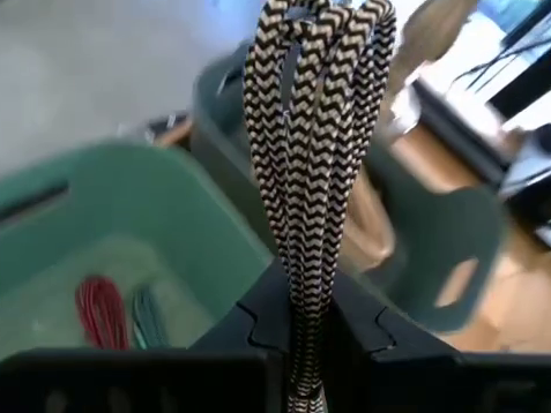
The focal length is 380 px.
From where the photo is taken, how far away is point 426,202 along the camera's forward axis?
1.322 feet

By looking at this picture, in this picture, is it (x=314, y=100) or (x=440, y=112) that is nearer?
(x=314, y=100)

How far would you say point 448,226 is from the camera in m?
0.379

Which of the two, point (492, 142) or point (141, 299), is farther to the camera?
point (492, 142)

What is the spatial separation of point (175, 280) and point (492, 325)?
1.234 feet

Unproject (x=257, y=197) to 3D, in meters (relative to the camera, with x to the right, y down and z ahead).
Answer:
(-0.013, -0.006, 0.266)

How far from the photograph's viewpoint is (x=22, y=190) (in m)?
0.213

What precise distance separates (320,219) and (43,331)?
28.9 cm

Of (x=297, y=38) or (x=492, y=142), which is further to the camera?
(x=492, y=142)

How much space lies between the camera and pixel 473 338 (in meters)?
0.429

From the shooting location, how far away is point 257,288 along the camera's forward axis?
0.082 metres

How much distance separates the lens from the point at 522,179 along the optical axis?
21.88 inches

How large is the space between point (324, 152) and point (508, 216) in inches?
23.38

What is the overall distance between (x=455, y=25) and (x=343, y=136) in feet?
1.354

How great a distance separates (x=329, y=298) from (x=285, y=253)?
1.3cm

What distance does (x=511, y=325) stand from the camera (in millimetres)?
459

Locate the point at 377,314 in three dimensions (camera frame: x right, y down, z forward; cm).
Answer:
(1.9, 2.0, 7.1)

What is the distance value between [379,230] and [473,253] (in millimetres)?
82

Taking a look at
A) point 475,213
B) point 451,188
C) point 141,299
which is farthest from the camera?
point 451,188

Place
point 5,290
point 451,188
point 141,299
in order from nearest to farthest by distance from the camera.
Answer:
1. point 5,290
2. point 141,299
3. point 451,188

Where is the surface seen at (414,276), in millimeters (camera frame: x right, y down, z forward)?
(144, 73, 394)

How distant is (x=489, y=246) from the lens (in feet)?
1.084

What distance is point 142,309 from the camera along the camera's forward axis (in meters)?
0.305
